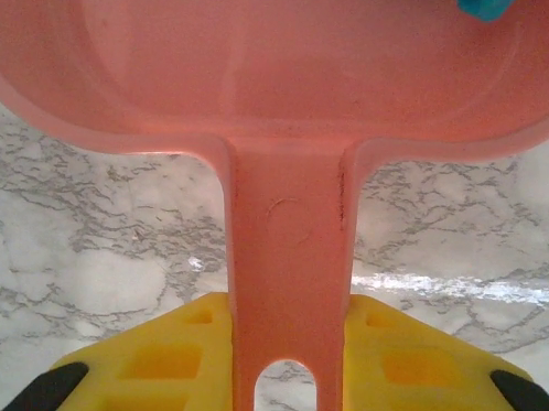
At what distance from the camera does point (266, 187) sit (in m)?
0.088

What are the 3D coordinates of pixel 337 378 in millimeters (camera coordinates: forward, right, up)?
(79, 12, -31)

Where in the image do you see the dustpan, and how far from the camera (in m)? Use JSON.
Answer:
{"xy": [266, 46], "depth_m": 0.112}

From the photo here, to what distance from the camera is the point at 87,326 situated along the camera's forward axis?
0.155m

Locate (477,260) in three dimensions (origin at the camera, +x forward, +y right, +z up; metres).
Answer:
(0.130, 0.062, -0.017)

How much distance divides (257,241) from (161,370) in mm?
30

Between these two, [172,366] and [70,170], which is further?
[70,170]

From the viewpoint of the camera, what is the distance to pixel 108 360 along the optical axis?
0.067 meters

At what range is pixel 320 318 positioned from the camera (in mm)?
85

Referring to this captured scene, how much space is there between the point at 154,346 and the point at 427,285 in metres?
0.091

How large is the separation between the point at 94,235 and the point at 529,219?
0.448 feet

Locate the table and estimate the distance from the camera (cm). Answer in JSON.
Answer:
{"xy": [463, 289], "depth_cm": 13.3}

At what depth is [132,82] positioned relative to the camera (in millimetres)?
115

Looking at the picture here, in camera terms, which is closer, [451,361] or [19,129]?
[451,361]

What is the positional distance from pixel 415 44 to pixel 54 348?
0.157 metres

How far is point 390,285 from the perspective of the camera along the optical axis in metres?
0.136

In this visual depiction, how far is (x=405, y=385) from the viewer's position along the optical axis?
0.063 metres

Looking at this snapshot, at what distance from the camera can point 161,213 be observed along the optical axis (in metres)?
0.140

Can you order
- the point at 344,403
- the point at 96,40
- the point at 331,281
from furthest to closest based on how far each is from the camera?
the point at 96,40 → the point at 331,281 → the point at 344,403
